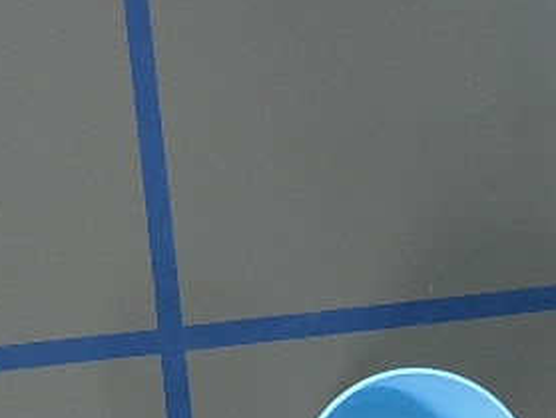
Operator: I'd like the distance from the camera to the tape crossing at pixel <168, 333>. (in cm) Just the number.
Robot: 37.5
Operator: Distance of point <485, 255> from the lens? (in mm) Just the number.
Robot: 386
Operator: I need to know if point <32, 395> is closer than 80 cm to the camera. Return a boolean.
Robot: true
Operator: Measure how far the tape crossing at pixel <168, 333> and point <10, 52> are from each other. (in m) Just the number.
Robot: 0.133
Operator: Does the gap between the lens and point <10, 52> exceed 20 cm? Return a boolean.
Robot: true
